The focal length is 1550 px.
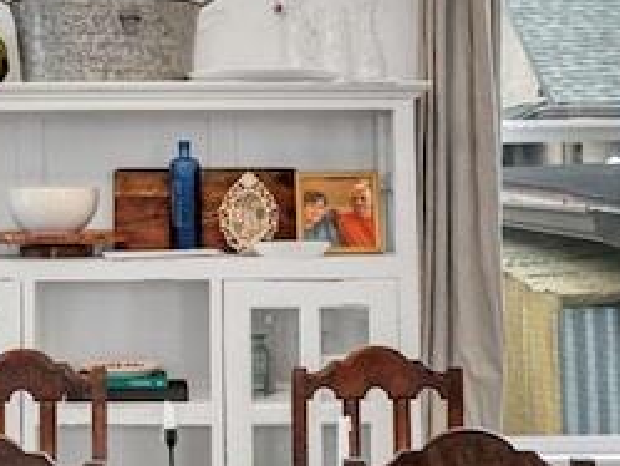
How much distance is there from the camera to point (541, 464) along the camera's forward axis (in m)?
2.11

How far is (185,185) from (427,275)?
0.65 metres

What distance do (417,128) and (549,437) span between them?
92 cm

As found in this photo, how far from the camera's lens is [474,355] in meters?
3.96

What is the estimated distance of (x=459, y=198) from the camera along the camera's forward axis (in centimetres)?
395

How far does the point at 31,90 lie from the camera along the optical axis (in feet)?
12.1

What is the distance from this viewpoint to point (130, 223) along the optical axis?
12.9 ft

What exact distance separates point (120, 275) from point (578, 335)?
4.26 feet

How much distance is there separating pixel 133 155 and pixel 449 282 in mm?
870

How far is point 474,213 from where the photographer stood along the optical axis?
396 centimetres

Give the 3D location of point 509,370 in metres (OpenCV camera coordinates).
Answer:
(0.53, 0.36, 4.23)

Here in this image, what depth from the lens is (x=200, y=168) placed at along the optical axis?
395 cm

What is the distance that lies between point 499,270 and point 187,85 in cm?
92

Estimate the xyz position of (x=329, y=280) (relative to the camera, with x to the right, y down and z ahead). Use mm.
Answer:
(47, 114, 3768)

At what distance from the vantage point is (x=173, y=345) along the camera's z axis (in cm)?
400

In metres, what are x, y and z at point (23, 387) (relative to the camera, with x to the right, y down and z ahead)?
(-0.59, 0.32, 3.18)

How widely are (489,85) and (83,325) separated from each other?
47.1 inches

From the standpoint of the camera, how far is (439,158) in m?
3.94
